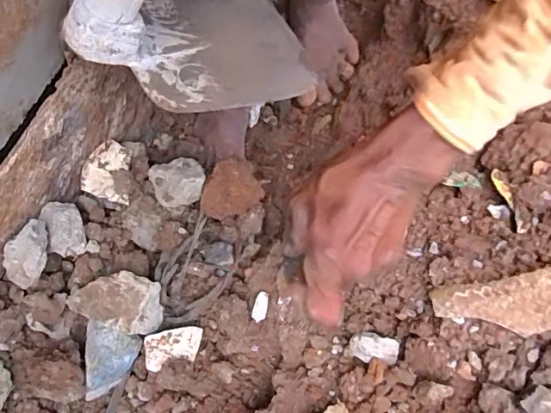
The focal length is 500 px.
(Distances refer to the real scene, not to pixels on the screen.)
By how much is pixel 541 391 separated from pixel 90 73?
51.8cm

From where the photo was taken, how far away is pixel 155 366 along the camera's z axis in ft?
1.910

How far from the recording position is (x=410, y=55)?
0.738m

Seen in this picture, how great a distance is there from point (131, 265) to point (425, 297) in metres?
0.342

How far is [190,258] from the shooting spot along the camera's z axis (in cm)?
60.6

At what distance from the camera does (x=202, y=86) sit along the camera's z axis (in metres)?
0.462

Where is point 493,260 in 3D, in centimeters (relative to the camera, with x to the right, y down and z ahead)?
(17.5, 4.6, 45.6)

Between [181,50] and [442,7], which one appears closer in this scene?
[181,50]

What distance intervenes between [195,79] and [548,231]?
0.328 m

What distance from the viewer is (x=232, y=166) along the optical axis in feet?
2.036

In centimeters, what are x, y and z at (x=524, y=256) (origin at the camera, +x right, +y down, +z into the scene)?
(19.9, 4.2, 45.7)

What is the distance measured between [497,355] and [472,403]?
0.142 feet

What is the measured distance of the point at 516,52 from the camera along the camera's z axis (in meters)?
0.301

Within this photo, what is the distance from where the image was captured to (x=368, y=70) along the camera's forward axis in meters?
0.770

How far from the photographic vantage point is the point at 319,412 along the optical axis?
467 millimetres

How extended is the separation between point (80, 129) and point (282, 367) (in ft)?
1.219

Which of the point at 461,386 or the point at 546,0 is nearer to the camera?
the point at 546,0

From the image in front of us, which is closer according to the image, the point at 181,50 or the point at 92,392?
the point at 181,50

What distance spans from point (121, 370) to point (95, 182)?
245 millimetres

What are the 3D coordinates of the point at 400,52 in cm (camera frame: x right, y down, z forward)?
(16.8, -21.7, 75.3)

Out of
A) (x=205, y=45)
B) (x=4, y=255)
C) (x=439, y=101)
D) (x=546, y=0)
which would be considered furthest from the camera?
(x=4, y=255)

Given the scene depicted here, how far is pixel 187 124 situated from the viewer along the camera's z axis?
2.514ft

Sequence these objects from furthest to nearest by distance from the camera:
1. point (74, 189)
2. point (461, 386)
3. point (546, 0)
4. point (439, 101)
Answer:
1. point (74, 189)
2. point (461, 386)
3. point (439, 101)
4. point (546, 0)
